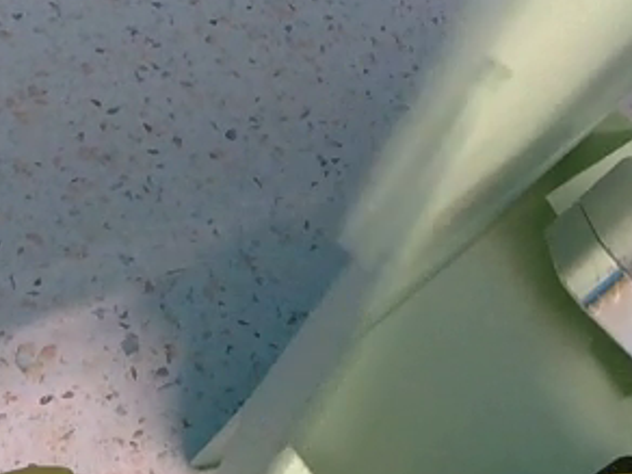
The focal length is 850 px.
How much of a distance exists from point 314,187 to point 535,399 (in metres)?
0.090

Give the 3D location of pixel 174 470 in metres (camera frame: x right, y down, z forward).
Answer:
(-0.032, 0.053, 0.194)

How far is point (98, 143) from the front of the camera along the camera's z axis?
0.683ft

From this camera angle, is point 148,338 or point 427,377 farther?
point 427,377

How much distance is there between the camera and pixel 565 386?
253 mm

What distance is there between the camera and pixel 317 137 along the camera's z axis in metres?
0.239

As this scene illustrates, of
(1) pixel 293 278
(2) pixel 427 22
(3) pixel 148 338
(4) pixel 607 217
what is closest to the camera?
(4) pixel 607 217

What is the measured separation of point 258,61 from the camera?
0.236 metres

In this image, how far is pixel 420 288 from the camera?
24.0 cm

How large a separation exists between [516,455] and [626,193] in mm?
117

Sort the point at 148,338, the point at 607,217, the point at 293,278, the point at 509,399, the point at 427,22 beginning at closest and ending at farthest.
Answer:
1. the point at 607,217
2. the point at 148,338
3. the point at 293,278
4. the point at 509,399
5. the point at 427,22

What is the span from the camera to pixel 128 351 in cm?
19.7

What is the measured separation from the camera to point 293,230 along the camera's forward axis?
226 millimetres

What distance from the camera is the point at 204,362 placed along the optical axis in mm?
205

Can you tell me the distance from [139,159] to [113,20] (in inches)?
1.53

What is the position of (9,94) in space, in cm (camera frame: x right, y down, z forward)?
(-7.3, -3.4, 20.1)

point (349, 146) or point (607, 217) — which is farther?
point (349, 146)

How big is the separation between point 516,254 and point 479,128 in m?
0.180

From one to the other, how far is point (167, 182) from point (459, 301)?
0.091 metres

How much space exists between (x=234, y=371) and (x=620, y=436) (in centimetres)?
12.6

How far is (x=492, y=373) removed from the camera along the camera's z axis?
0.795 feet

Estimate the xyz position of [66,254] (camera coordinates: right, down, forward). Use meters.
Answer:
(-0.058, 0.004, 0.197)

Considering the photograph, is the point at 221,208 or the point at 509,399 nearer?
the point at 221,208
